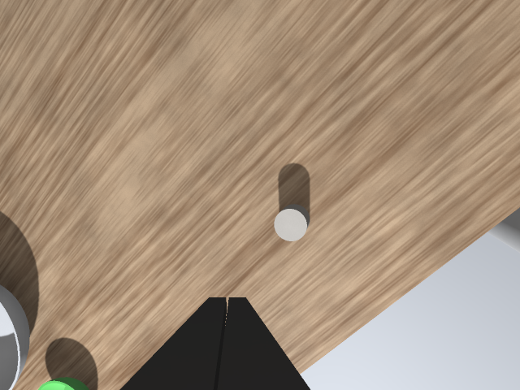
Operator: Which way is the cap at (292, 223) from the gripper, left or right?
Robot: right
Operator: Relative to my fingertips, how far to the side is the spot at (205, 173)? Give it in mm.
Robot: 45 mm left
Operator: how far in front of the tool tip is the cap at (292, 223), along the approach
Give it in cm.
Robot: 20.2 cm
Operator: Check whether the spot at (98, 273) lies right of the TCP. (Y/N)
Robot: N
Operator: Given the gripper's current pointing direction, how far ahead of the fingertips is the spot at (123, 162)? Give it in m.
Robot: 0.288 m
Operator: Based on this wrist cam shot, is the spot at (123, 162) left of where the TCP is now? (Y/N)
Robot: Y
